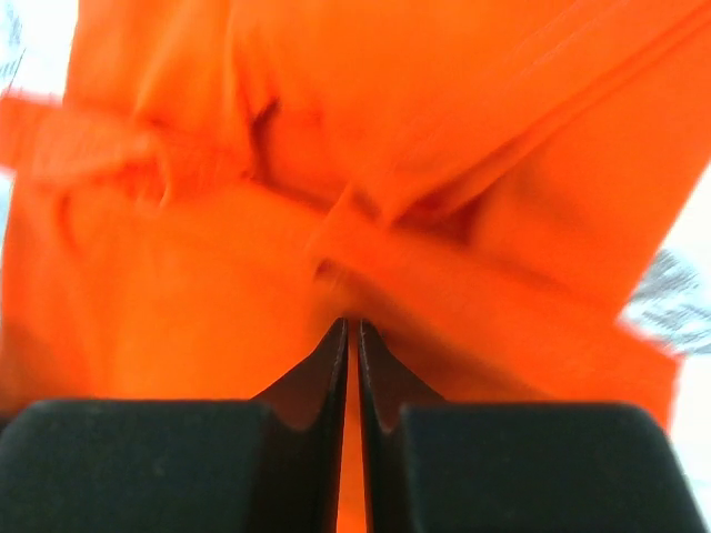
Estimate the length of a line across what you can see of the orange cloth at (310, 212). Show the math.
True span ≈ 24.3 cm
Edges: (11, 212), (678, 212)
Span in the image = 678 - 11 = 667 px
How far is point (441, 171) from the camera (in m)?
0.125
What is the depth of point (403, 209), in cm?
13.0
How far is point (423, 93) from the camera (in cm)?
12.9
